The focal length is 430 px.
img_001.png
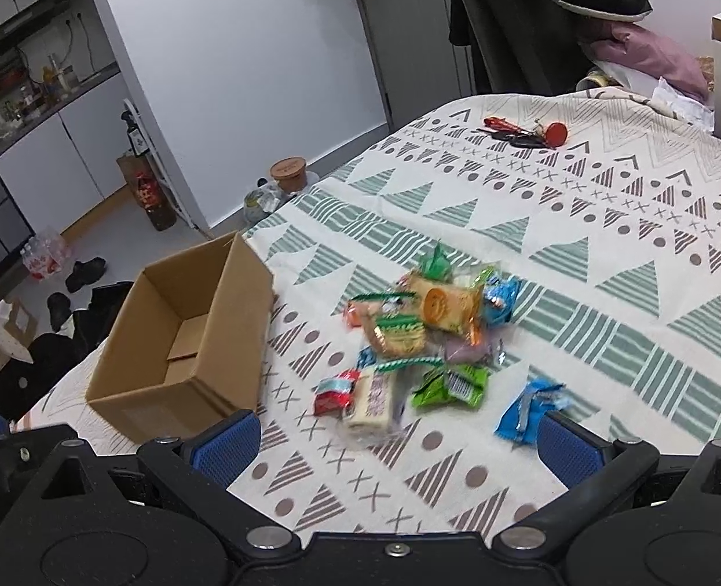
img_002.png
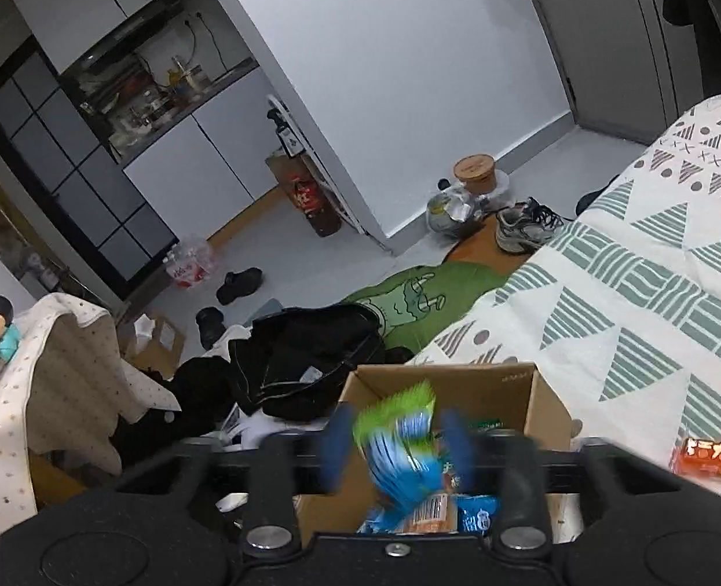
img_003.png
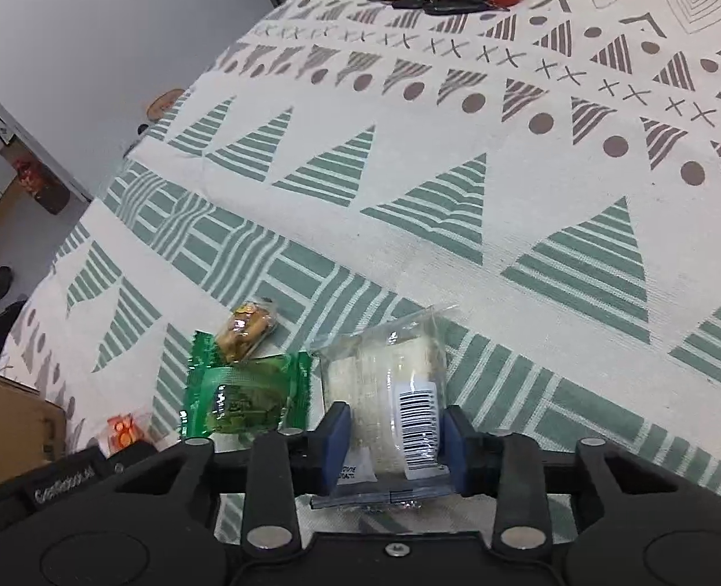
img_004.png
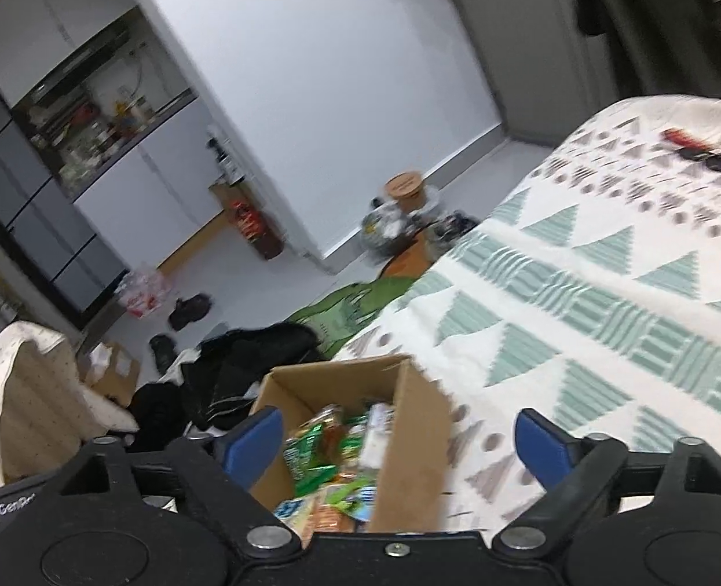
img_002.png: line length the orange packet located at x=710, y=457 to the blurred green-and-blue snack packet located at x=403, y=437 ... 24 cm.
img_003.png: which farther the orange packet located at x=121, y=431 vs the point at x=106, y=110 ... The point at x=106, y=110.
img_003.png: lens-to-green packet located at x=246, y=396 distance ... 18 cm.
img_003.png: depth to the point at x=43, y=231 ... 138 cm.
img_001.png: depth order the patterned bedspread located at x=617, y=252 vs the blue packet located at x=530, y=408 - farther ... The patterned bedspread.
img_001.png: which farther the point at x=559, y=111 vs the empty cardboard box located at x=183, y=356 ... The point at x=559, y=111.
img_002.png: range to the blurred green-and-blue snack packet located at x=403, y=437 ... 13 cm.
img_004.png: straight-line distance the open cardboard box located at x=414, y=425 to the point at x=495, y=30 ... 147 cm.
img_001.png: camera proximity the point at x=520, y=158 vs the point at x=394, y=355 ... The point at x=394, y=355.
